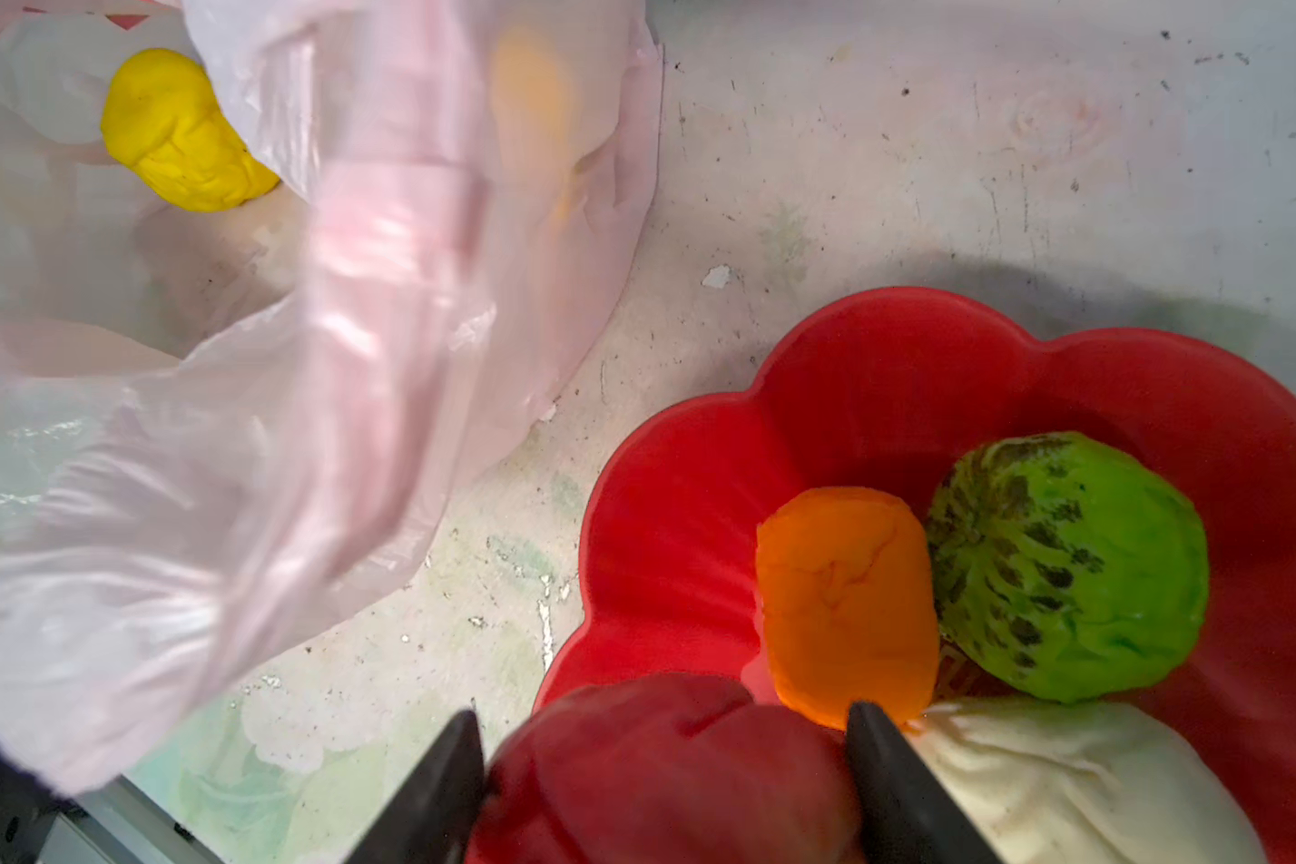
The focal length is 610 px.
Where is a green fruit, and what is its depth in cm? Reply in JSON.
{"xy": [1064, 539], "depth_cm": 15.5}
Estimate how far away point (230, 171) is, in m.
0.30
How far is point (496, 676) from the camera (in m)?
0.26
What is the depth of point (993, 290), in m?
0.24
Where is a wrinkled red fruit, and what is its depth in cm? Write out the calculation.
Position in the image: (671, 792)
Edge pixels: (493, 791), (854, 791)
Span in the image = 854 - 493 = 361 px
Real span ≈ 4.7 cm
Depth = focal length * real span / span in the image = 610 * 4.7 / 361 = 7.9 cm
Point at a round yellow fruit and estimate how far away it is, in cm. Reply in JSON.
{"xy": [168, 131], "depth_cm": 28.1}
